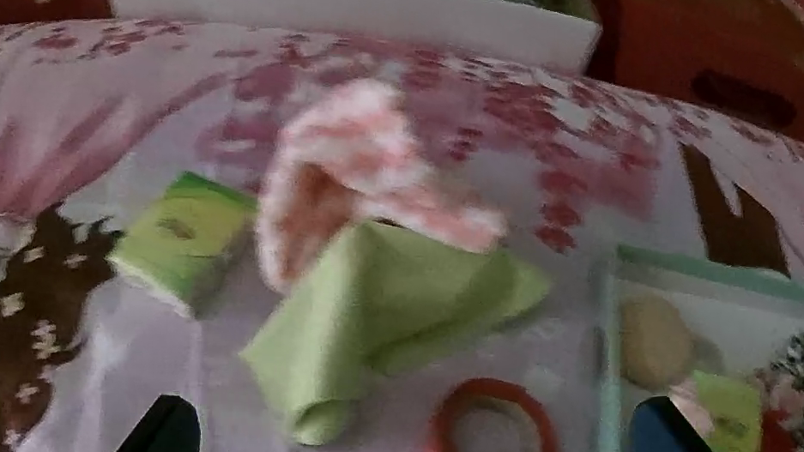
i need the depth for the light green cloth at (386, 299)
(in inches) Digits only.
8.6
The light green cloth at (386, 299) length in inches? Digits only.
4.2
